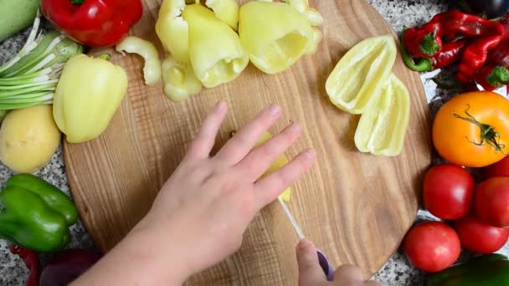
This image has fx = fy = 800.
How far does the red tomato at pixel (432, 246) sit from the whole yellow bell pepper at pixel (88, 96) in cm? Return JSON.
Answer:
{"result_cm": 37.9}
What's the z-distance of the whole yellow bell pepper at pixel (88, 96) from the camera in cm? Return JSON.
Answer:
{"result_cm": 79.1}
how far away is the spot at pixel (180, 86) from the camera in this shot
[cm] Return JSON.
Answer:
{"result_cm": 81.8}
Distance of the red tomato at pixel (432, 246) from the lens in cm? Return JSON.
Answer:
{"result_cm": 81.8}
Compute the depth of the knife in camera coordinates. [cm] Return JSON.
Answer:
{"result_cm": 81.0}
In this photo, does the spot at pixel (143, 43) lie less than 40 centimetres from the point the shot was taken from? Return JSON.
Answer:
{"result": false}
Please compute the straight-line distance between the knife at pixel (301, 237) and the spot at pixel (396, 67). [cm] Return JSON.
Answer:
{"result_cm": 20.4}
